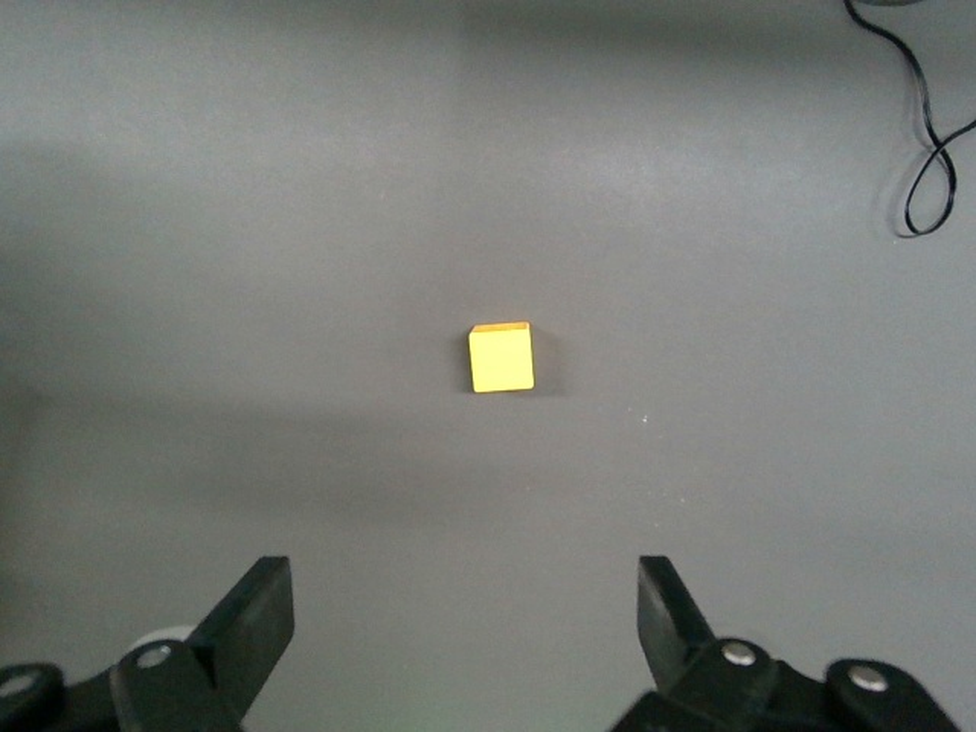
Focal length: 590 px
A grasp on the yellow block requires a jaw opening of about five centimetres.
The photo places the yellow block at a depth of forty-nine centimetres.
